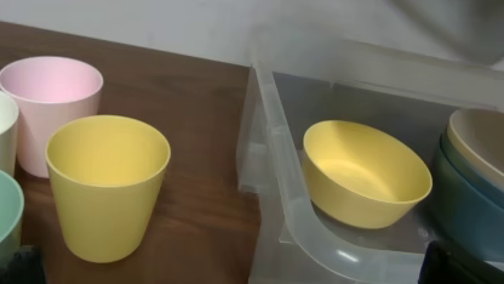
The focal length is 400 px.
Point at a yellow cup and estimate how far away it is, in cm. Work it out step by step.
Location: (108, 152)
Opposite edges: (75, 252), (120, 116)
Size in the image = √((120 − 75)² + (252 − 116)²) = 143 px
Actual size ≈ 9.9 cm
Distance = focal length × actual size ÷ size in the image = 400 × 9.9 ÷ 143 = 27.7 cm
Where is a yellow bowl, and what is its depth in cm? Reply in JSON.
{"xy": [366, 174], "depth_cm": 40.9}
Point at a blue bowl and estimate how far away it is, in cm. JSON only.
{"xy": [474, 221], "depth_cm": 32.4}
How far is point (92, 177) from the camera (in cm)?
29.6
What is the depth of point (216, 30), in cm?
59.1
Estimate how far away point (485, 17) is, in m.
0.23
